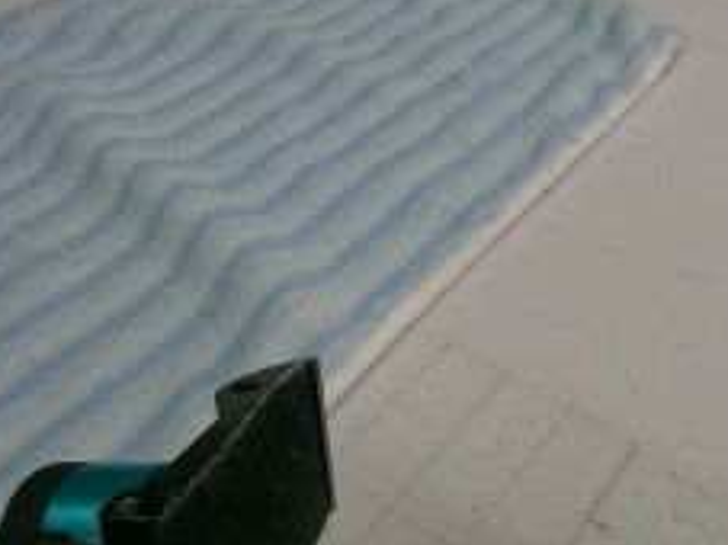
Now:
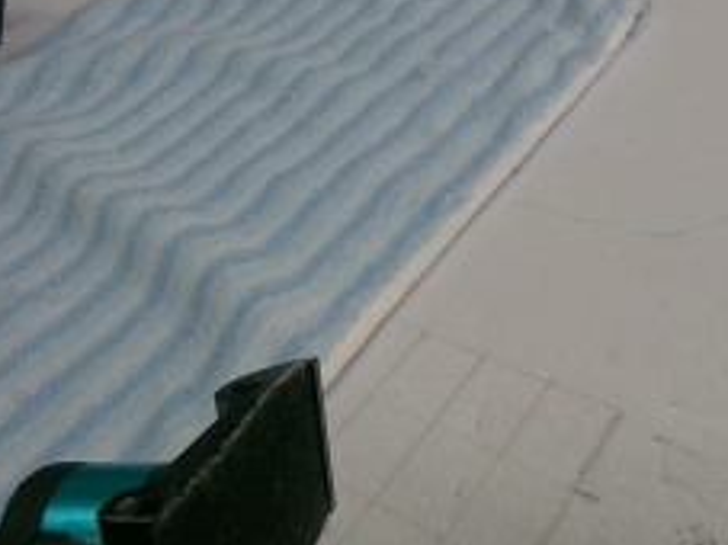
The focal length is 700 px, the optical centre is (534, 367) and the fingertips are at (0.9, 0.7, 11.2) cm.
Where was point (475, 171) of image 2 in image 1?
[507, 187]
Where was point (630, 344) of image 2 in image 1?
[649, 379]
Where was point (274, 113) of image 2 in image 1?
[308, 100]
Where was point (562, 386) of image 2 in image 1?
[582, 413]
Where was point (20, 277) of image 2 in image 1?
[37, 234]
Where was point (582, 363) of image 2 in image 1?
[601, 393]
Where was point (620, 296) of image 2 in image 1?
[642, 330]
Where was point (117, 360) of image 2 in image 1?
[134, 334]
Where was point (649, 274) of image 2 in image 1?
[671, 311]
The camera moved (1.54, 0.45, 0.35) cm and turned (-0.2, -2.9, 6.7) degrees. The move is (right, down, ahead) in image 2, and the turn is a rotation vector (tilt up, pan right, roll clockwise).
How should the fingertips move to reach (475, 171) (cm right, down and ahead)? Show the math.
Same point in image 1: (507, 187)
Lens distortion: small
With the camera's turn undone = (507, 187) rotated by (0.2, 2.9, -6.7) degrees = (521, 187)
Disparity in x = 521 - 475 = 46 px
Pixels from centre = 521 - 534 = -13 px
Depth = (focal length * move right - pixels from centre * move ahead) / disparity = (700 * 1.54 - (-13) * 0.35) / 46 = (1078 - (-4.55)) / 46 = 1082.55 / 46 = 23.5 cm
Right of the camera = (x - centre x) * depth / focal length = (475 - 534) * 23.5 / 700 = -2.0 cm
Down from the camera = (y - centre y) * depth / focal length = (171 - 367) * 23.5 / 700 = -6.6 cm
Offset = (right, down, depth) - fingertips = (-2.0, -6.6, 23.5) - (0.9, 0.7, 11.2) = (-2.9, -7.3, 12.3) cm
Between the fingers? no
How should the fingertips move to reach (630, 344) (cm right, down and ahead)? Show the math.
Same point in image 1: (649, 379)
Lens distortion: small
With the camera's turn undone = (649, 379) rotated by (0.2, 2.9, -6.7) degrees = (686, 361)
Disparity in x = 686 - 630 = 56 px
Pixels from centre = 686 - 534 = 152 px
Depth = (focal length * move right - pixels from centre * move ahead) / disparity = (700 * 1.54 - 152 * 0.35) / 56 = (1078 - 53.2) / 56 = 1024.8 / 56 = 18.3 cm
Right of the camera = (x - centre x) * depth / focal length = (630 - 534) * 18.3 / 700 = 2.5 cm
Down from the camera = (y - centre y) * depth / focal length = (344 - 367) * 18.3 / 700 = -0.6 cm
Offset = (right, down, depth) - fingertips = (2.5, -0.6, 18.3) - (0.9, 0.7, 11.2) = (1.6, -1.3, 7.1) cm
Between the fingers? no
